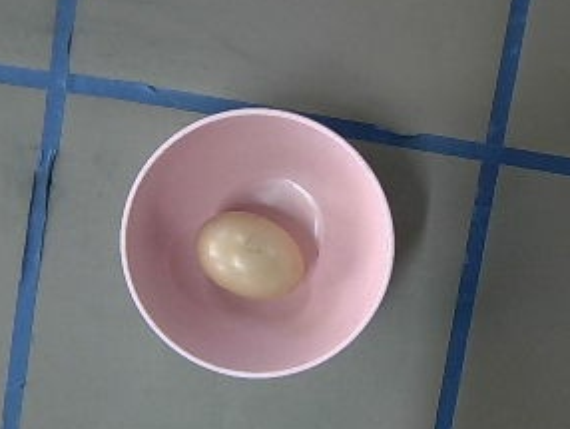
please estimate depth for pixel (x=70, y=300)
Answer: about 545 millimeters
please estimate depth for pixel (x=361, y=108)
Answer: about 506 millimeters
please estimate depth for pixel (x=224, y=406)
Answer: about 541 millimeters
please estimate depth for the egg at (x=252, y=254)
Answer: about 488 millimeters
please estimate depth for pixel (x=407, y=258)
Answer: about 514 millimeters
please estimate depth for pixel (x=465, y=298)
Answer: about 512 millimeters
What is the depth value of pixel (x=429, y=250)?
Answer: about 511 millimeters
